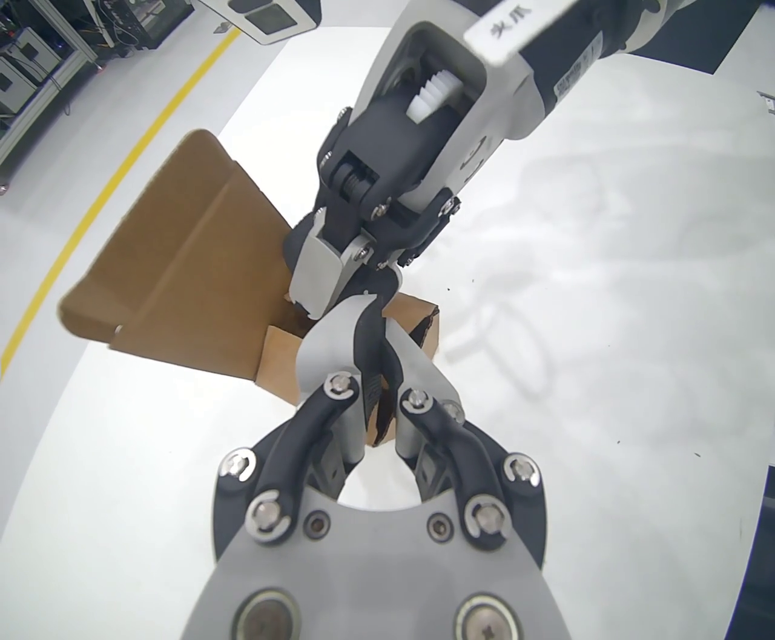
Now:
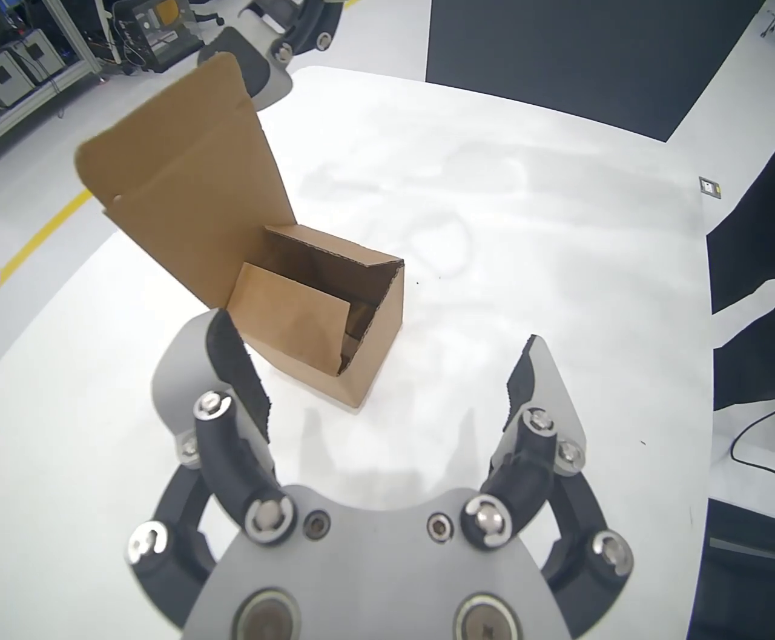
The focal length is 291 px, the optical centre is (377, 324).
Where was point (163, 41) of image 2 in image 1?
[152, 14]
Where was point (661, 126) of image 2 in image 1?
[712, 45]
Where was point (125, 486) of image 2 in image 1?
[191, 510]
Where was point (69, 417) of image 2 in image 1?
[131, 447]
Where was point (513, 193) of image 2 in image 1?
[552, 165]
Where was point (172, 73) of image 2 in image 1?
[166, 46]
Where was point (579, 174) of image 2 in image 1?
[630, 131]
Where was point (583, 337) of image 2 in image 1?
[636, 340]
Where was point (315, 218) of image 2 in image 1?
hidden
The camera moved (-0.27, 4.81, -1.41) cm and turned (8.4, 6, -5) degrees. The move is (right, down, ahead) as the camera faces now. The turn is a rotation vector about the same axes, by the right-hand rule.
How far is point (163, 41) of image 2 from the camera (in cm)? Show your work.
Match in image 1: (152, 14)
Lens distortion: too large to triangulate
Estimated depth ≈ 190.9 cm
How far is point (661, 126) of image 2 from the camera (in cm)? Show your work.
Match in image 1: (712, 45)
Lens distortion: too large to triangulate
Estimated depth ≈ 71.4 cm
